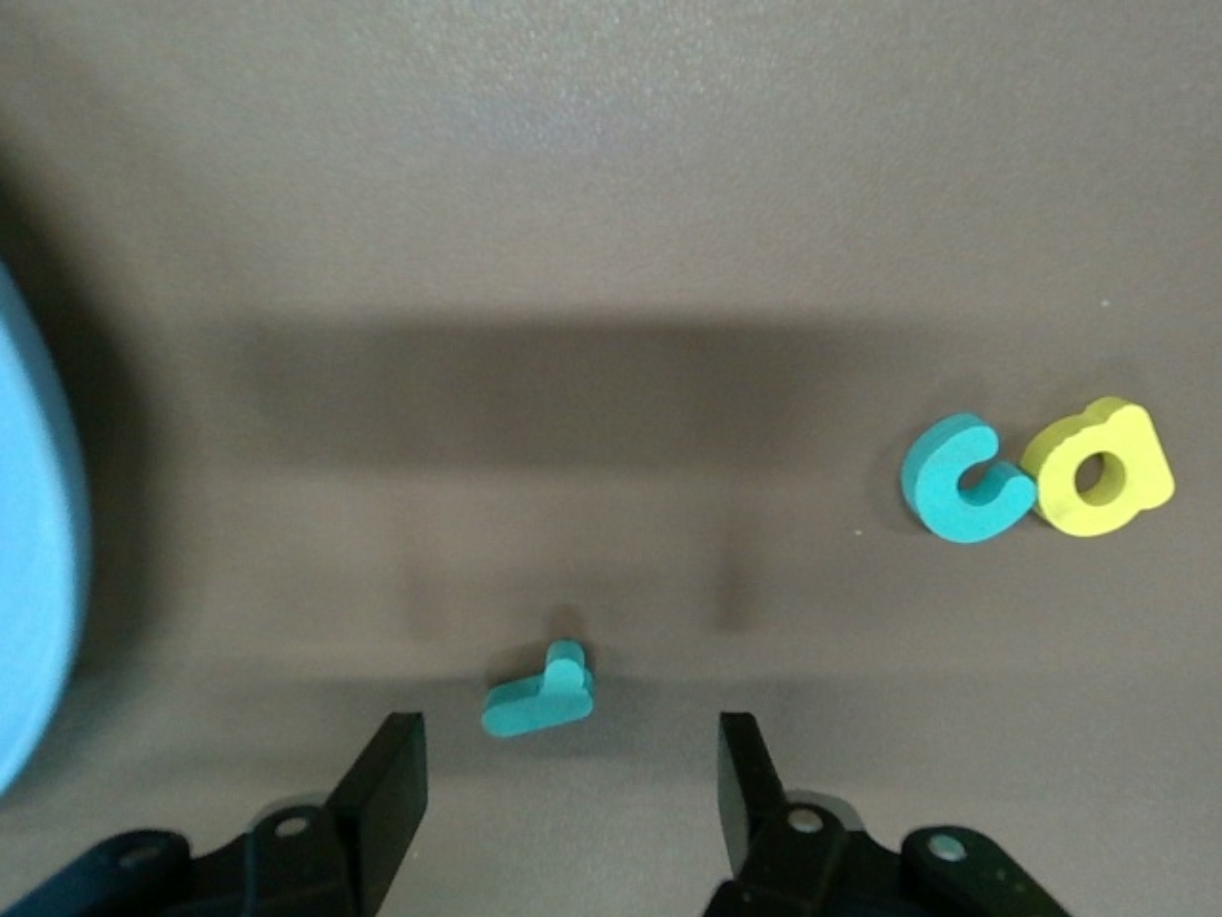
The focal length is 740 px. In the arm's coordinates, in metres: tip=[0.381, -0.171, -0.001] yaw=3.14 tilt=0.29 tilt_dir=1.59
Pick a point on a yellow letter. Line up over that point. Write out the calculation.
Yellow letter: at (1114, 430)
Where the gripper would land: (571, 728)
Error right in the picture ≈ 0.109 m
Error up in the picture ≈ 0.071 m
Picture right, in the arm's axes = (cos(yaw), sin(yaw)) = (cos(3.14), sin(3.14)) = (-1.000, 0.002)
Picture up, in the arm's axes = (-sin(yaw), cos(yaw)) = (-0.002, -1.000)
Move = error right × picture right + error up × picture up = 0.109 × (-1.000, 0.002) + 0.071 × (-0.002, -1.000) = (-0.109, -0.071) m
Goal = tip + move = (0.381, -0.171) + (-0.109, -0.071) = (0.272, -0.242) m
Length of the move = √((-0.109)² + (-0.071)²) = 0.130 m
Lined up to begin with (within 0.02 m)? 0.130 ≥ 0.02, so no
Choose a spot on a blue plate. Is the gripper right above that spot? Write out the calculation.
Blue plate: at (44, 507)
Where the gripper would land: (571, 728)
Error right in the picture ≈ -0.081 m
Error up in the picture ≈ 0.070 m
Picture right, in the arm's axes = (cos(yaw), sin(yaw)) = (cos(3.14), sin(3.14)) = (-1.000, 0.002)
Picture up, in the arm's axes = (-sin(yaw), cos(yaw)) = (-0.002, -1.000)
Move = error right × picture right + error up × picture up = -0.081 × (-1.000, 0.002) + 0.070 × (-0.002, -1.000) = (0.081, -0.070) m
Goal = tip + move = (0.381, -0.171) + (0.081, -0.070) = (0.462, -0.241) m
Length of the move = √(0.081² + (-0.070)²) = 0.107 m
Lined up (within 0.02 m)? 0.107 ≥ 0.02, so no
